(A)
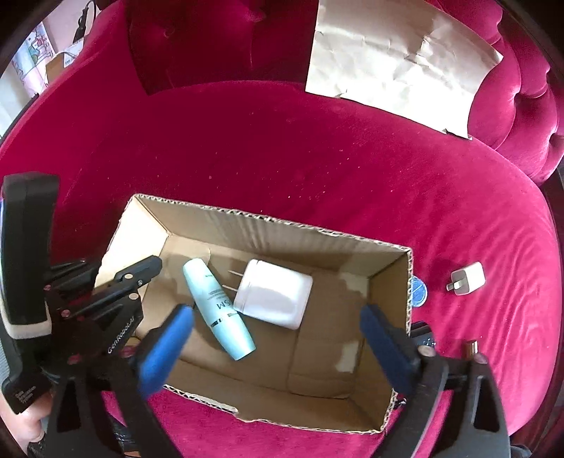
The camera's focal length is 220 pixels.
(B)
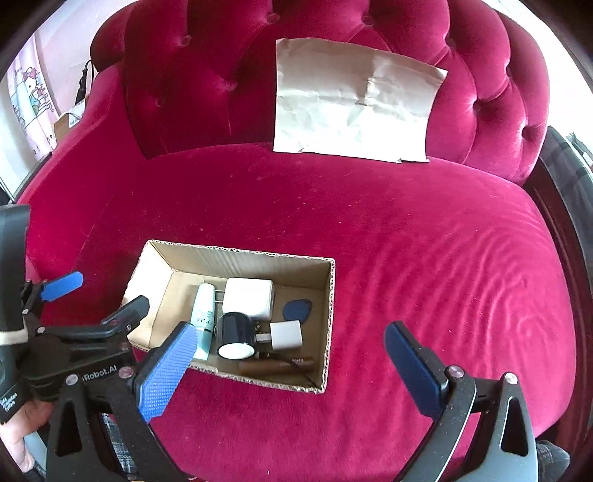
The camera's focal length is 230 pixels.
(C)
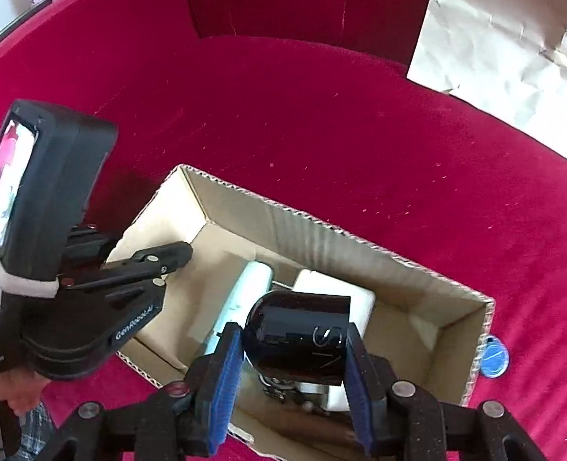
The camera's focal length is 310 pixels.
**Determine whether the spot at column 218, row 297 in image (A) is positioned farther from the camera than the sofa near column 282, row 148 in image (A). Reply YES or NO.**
NO

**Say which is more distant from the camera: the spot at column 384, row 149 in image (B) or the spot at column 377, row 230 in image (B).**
the spot at column 384, row 149 in image (B)

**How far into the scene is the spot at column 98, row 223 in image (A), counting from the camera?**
20 cm

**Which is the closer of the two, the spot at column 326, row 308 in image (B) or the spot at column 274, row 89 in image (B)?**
the spot at column 326, row 308 in image (B)

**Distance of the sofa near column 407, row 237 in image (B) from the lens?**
28 cm

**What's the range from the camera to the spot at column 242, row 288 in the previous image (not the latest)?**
23 cm

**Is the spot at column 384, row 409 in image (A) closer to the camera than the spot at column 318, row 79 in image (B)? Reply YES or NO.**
YES

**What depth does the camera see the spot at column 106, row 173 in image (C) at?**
28 cm

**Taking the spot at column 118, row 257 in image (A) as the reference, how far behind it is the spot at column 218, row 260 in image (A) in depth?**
5 cm

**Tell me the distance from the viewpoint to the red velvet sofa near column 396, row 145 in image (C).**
26 cm

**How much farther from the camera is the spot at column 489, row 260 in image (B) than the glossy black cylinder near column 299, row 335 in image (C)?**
15 cm

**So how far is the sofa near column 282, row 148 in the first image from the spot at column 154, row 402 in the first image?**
30 cm

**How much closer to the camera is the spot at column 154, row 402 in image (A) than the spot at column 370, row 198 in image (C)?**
10 cm

